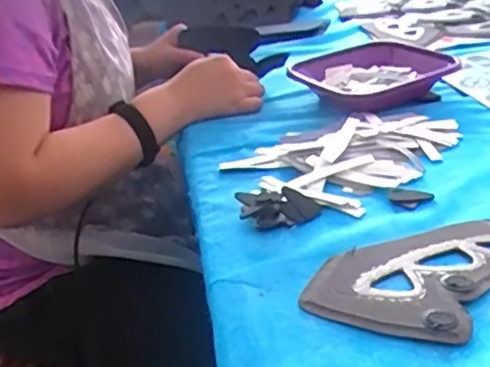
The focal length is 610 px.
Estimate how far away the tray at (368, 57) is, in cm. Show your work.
Opposite edges: (287, 72), (460, 64)
Physical size ≈ 23.0 cm
Size in the image = √((460 − 287)² + (72 − 64)²) = 173 px
Depth = focal length × physical size / size in the image = 610 × 23.0 / 173 = 81.1 cm
